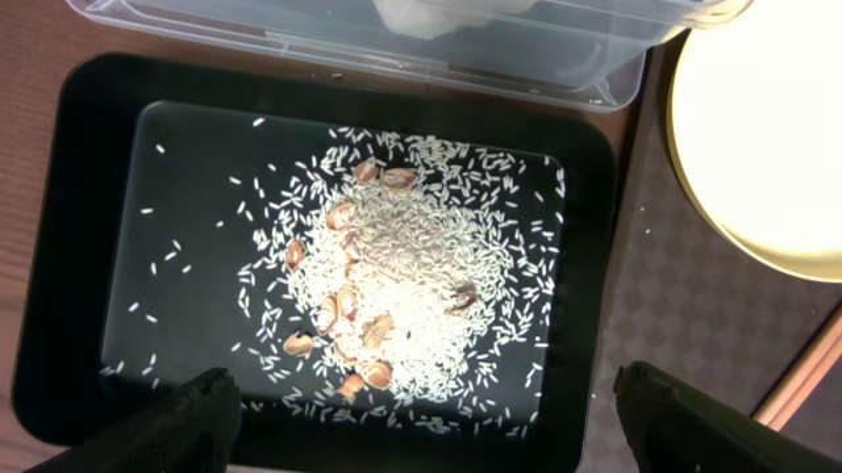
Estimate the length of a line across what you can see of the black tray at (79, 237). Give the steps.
Real size ≈ 27.7 cm
Opposite edges: (37, 242), (598, 315)
Apparent size = √((598 - 37)² + (315 - 242)²) = 566 px
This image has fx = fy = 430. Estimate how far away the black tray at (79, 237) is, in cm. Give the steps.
Distance from the camera = focal length × real size / apparent size = 430 × 27.7 / 566 = 21.0 cm
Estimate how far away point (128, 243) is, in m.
0.237
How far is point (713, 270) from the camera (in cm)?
25.0
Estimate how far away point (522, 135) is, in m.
0.239
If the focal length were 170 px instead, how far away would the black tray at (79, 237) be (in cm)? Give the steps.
Distance from the camera = focal length × real size / apparent size = 170 × 27.7 / 566 = 8.3 cm
